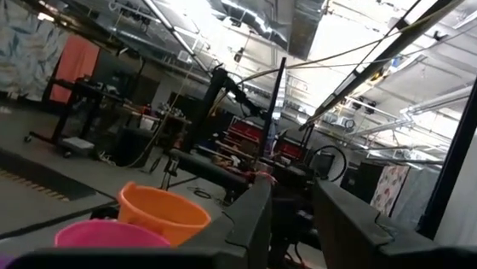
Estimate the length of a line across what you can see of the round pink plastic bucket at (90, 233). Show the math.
Real size ≈ 12.2 cm
Edges: (57, 233), (154, 233)
Apparent size = 154 - 57 = 97 px
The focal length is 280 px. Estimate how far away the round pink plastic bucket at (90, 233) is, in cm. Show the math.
Depth = focal length · real size / apparent size = 280 · 12.2 / 97 = 35.2 cm
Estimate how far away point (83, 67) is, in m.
5.170
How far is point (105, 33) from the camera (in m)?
5.296
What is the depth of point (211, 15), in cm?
435.5
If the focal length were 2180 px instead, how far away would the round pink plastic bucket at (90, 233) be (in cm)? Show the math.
Depth = focal length · real size / apparent size = 2180 · 12.2 / 97 = 274.2 cm
